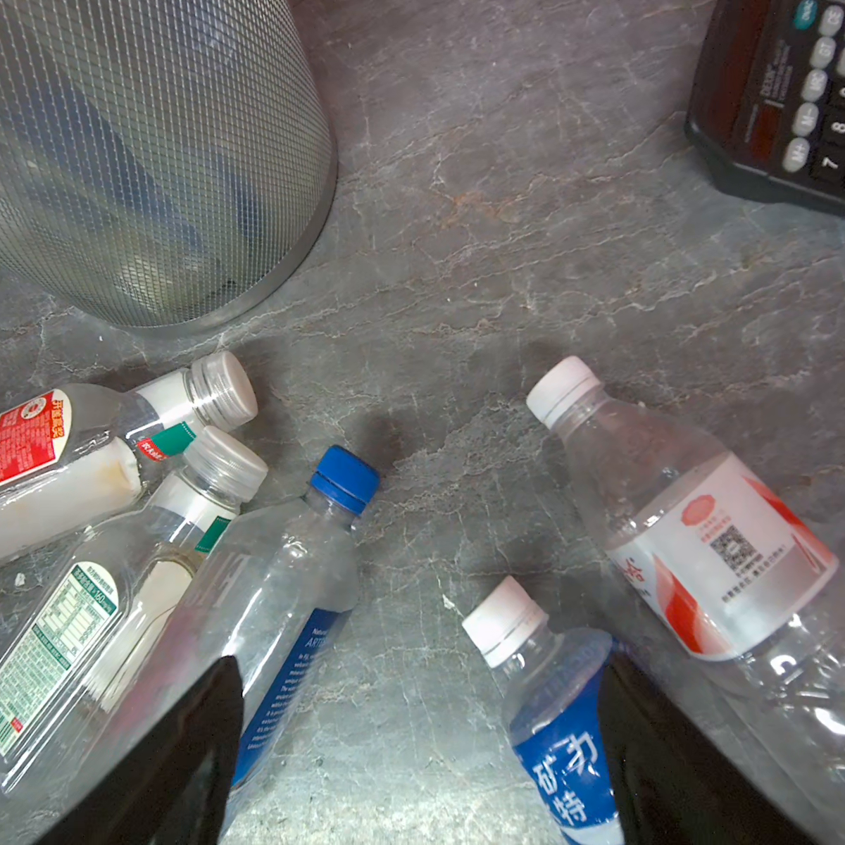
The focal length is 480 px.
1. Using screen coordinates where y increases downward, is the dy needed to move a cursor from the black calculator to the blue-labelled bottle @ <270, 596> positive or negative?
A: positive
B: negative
A: positive
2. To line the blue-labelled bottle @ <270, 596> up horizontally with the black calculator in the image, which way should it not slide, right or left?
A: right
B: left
B: left
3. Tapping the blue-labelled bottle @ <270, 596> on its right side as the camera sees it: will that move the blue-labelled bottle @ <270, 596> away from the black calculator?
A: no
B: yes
B: yes
